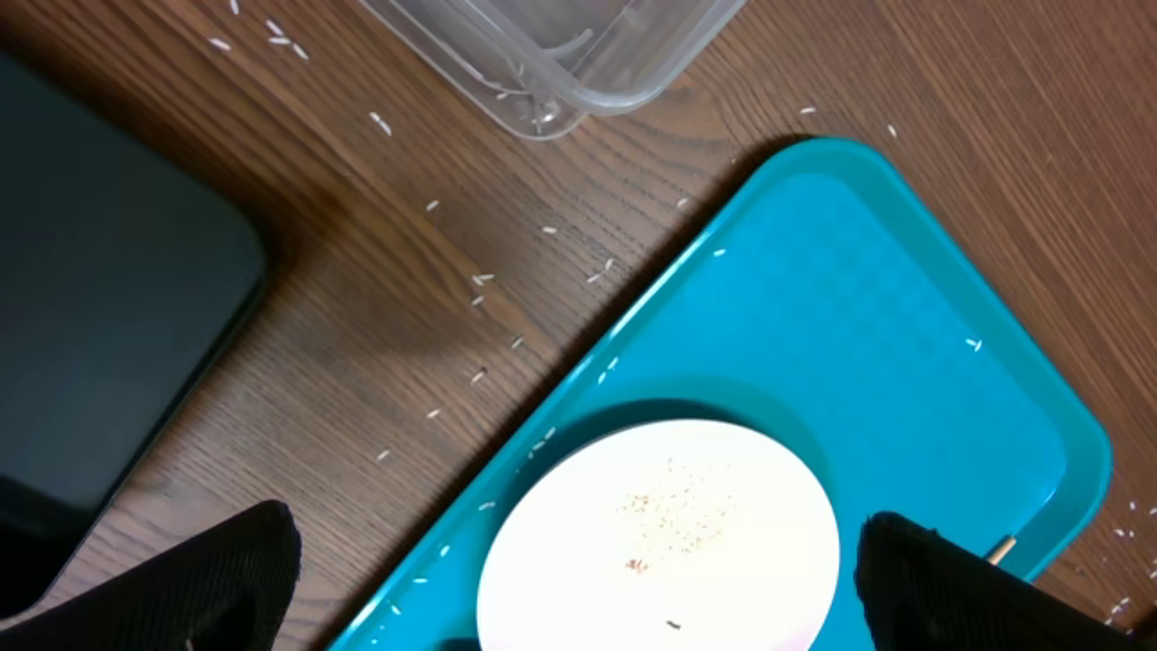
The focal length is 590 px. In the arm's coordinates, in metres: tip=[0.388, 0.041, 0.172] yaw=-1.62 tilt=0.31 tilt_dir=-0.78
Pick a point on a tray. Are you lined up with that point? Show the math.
Tray: at (821, 331)
Spot straight below the gripper: (494, 315)
Offset right in the picture ≈ 0.163 m
Offset up in the picture ≈ -0.012 m
Picture right, in the arm's axes = (cos(yaw), sin(yaw)) = (cos(-1.62), sin(-1.62)) = (-0.049, -0.999)
Picture up, in the arm's axes = (-sin(yaw), cos(yaw)) = (0.999, -0.049)
Move = offset right × picture right + offset up × picture up = 0.163 × (-0.049, -0.999) + (-0.012) × (0.999, -0.049) = (-0.020, -0.162) m
New position = tip + move = (0.388, 0.041) + (-0.020, -0.162) = (0.368, -0.121) m
Length of the move = √((-0.020)² + (-0.162)²) = 0.163 m
Lined up (within 0.02 m)? 0.163 ≥ 0.02, so no
